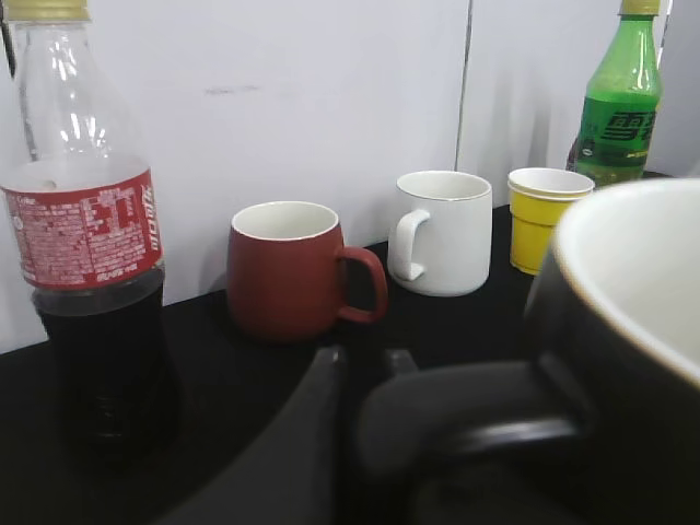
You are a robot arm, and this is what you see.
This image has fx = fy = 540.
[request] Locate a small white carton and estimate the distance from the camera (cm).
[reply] I don't see the small white carton anywhere in the frame.
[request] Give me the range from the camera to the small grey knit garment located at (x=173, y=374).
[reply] This photo doesn't show any small grey knit garment.
